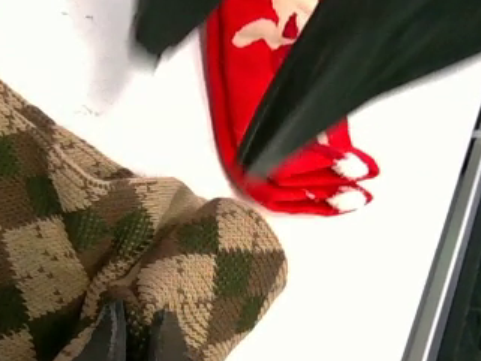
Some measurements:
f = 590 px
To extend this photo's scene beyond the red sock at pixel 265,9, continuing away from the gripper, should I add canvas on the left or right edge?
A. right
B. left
A
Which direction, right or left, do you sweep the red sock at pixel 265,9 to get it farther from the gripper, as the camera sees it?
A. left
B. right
B
